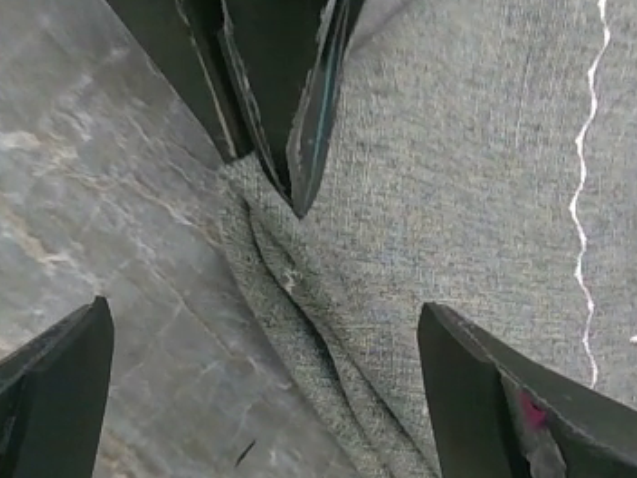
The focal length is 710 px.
1. Camera distance of point (x=116, y=451)?
Options: 7.2 inches | 11.4 inches | 29.2 inches | 18.3 inches
7.2 inches
2. Camera-to-point (x=315, y=236) range?
Options: 8.2 inches | 4.9 inches | 2.9 inches | 13.7 inches
8.2 inches
3. Figure out whether point (x=623, y=308) or point (x=171, y=225) is nearer the camera.
Options: point (x=623, y=308) | point (x=171, y=225)
point (x=171, y=225)
4. Tell me the distance between point (x=420, y=47) and point (x=171, y=225).
Options: 6.6 inches | 4.0 inches | 2.4 inches
4.0 inches
5. Quick sanity check: point (x=6, y=134) more than 3 inches out from the camera?
Options: No | Yes
Yes
6. Checking: how far is point (x=57, y=200) from my camera right now?
Options: 3.4 inches | 7.0 inches | 1.7 inches | 0.8 inches
7.0 inches
7. Point (x=57, y=200) and point (x=116, y=451): distance?
Options: 2.6 inches | 1.4 inches
2.6 inches
